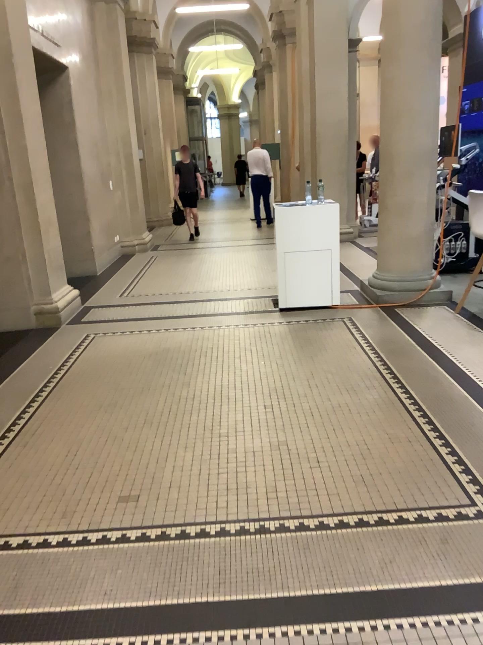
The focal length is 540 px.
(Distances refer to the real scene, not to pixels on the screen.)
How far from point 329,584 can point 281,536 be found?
30 cm

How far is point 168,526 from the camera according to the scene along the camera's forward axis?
2.20 m

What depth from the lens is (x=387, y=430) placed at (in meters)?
2.85

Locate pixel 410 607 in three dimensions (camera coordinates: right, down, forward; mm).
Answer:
(550, 945, 1742)

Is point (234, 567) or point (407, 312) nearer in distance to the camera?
point (234, 567)

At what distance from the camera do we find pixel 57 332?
493cm

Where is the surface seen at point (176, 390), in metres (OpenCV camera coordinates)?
(-0.42, 0.49, 3.54)

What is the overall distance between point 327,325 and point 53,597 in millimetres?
3263

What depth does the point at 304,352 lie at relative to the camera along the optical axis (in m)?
4.07

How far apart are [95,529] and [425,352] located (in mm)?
2649

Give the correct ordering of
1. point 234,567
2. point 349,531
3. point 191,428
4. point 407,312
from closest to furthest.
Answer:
point 234,567, point 349,531, point 191,428, point 407,312

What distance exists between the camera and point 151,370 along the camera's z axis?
12.8 ft

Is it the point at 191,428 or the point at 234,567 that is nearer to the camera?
the point at 234,567

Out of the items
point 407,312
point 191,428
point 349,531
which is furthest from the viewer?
point 407,312

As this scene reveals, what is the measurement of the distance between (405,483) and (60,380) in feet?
8.10

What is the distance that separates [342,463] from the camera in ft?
8.45

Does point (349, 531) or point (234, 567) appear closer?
point (234, 567)

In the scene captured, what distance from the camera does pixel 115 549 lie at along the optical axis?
82.4 inches

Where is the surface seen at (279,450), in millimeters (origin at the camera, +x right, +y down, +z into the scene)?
(197, 687, 2725)

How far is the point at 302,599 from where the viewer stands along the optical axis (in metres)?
1.80

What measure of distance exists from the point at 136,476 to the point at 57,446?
590mm

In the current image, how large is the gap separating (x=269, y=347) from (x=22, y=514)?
2302 mm

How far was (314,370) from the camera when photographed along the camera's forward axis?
12.2 feet
